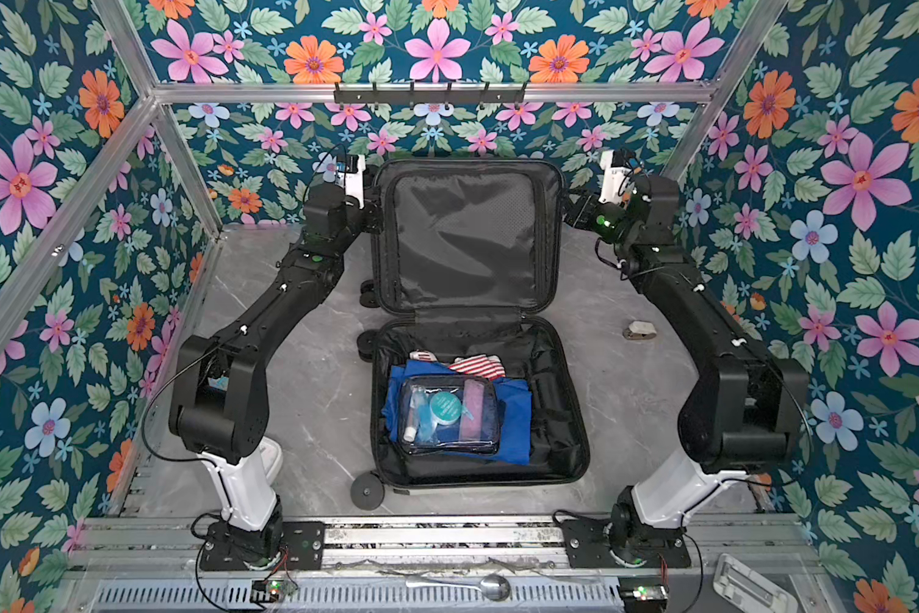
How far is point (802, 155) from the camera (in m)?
0.764
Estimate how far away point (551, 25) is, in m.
0.856
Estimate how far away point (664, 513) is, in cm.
60.4
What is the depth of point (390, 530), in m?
0.783
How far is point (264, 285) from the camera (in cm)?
110.7
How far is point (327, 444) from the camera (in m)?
0.863
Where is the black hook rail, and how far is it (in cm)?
(373, 95), 93.1 cm
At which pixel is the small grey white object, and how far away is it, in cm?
(633, 331), 99.0 cm
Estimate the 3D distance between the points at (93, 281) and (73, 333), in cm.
9.3
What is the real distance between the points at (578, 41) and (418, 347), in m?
0.696
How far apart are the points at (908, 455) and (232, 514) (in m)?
0.931
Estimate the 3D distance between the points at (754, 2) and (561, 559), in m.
1.050
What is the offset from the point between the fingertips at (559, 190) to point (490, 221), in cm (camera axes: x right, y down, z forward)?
-12.1, 5.4, 4.9
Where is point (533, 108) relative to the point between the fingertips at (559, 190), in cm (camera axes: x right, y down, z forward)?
-0.7, -20.8, 14.6
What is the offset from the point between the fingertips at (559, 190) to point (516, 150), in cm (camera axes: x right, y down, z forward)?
-2.3, -13.7, 23.5
